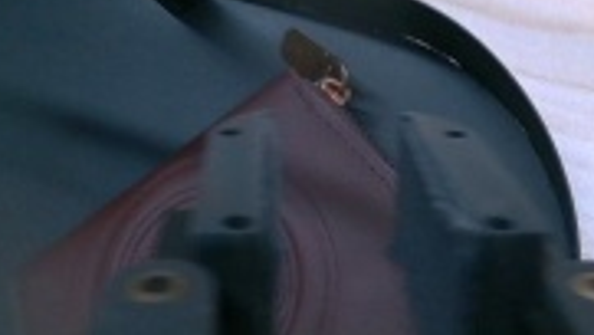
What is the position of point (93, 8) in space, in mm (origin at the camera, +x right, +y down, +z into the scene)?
(-71, -56, 245)

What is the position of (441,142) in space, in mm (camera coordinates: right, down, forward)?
(21, -4, 103)

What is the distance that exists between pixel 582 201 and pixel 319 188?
0.06 meters

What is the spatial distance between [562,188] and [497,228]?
0.321ft

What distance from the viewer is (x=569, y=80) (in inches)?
7.13

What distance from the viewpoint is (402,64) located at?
19.4 centimetres

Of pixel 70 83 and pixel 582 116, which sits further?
pixel 70 83

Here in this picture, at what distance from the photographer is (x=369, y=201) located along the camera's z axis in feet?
0.52

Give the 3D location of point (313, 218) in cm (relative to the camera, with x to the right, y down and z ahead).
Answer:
(0.4, 1.1, 16.3)

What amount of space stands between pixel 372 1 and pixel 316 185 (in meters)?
0.06

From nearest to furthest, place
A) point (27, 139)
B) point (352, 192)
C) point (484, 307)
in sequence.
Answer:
point (484, 307)
point (352, 192)
point (27, 139)

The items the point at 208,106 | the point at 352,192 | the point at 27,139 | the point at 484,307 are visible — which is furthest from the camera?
the point at 27,139

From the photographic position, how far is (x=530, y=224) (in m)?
0.08

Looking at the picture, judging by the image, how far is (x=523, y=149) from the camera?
176mm

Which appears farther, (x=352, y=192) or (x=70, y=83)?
(x=70, y=83)

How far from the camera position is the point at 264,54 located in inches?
8.36

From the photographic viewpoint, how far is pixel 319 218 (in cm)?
16.2

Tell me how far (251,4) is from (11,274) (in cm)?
11.3

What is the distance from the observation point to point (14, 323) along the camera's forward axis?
216 millimetres

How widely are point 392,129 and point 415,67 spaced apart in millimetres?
19

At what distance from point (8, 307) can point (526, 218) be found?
7.28 inches

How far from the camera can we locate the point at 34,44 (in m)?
0.25
